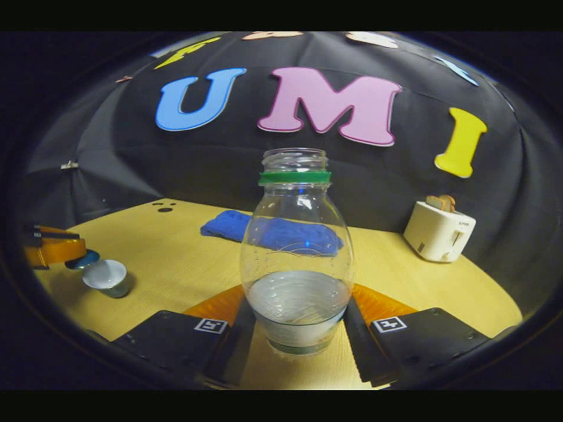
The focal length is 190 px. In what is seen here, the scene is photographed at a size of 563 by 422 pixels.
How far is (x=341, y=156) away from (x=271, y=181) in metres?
0.52

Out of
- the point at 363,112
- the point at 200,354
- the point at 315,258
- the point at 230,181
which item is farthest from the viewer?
the point at 230,181

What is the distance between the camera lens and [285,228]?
8.6 centimetres

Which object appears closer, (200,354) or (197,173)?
(200,354)

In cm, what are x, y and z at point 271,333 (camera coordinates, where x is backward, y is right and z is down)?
(-9.5, -0.7, 8.4)

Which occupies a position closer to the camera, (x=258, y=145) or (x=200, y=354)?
(x=200, y=354)

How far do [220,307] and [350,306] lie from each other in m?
0.08

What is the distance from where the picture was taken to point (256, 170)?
617 millimetres

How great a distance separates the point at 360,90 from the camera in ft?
1.43

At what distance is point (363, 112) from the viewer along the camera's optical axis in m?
0.47

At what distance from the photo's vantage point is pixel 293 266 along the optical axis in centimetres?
8.5

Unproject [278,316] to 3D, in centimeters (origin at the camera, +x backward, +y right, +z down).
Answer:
(-8.6, -0.2, 6.2)

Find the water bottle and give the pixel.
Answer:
[297,258]

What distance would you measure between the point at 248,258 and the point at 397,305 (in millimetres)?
92

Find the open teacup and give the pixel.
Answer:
(105, 278)

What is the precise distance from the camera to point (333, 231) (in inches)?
3.46

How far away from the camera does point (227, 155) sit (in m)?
0.61

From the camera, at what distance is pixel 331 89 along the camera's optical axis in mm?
457

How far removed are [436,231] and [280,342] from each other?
0.50 metres
